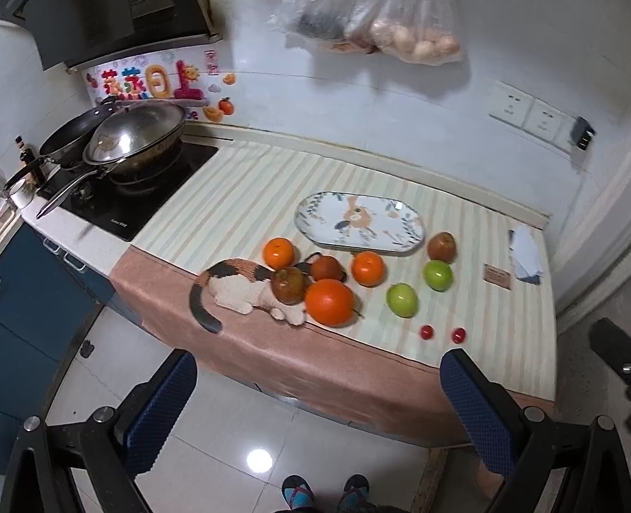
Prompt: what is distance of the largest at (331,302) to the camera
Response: The depth is 0.466 m.

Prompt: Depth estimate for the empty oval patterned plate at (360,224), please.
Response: 0.642 m from the camera.

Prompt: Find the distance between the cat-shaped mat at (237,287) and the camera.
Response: 0.549 m or so.

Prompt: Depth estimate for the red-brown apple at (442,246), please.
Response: 0.551 m or so.

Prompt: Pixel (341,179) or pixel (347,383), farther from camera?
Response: The farther one is pixel (341,179).

